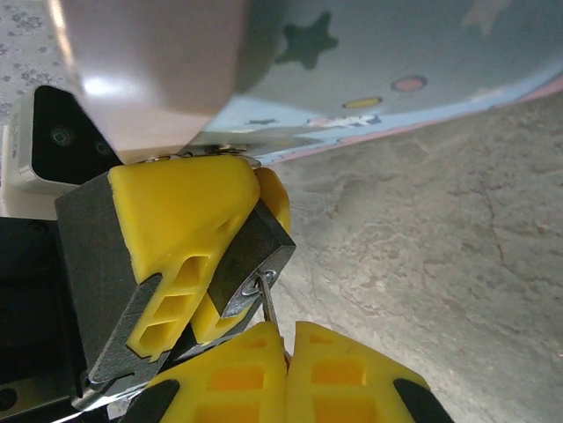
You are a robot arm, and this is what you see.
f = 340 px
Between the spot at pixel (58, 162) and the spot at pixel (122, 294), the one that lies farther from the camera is the spot at pixel (58, 162).
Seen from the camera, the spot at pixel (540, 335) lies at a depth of 7.9 cm.
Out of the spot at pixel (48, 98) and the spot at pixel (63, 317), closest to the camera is the spot at pixel (63, 317).
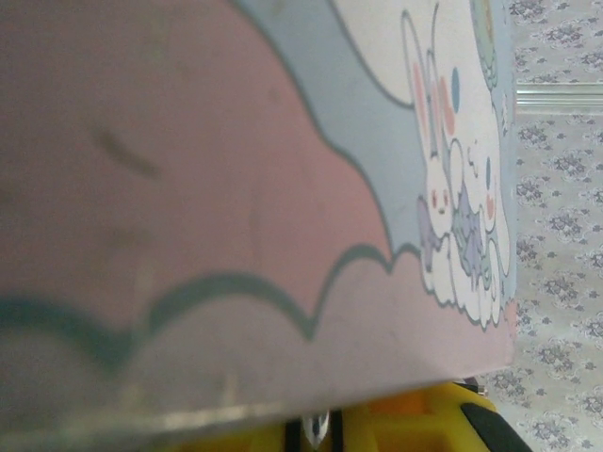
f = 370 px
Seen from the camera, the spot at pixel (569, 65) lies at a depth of 64.4 cm.
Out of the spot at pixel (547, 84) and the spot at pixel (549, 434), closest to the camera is the spot at pixel (549, 434).
